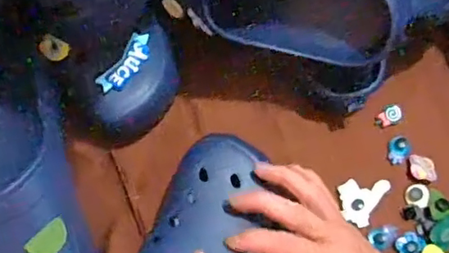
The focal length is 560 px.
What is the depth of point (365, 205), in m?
0.483
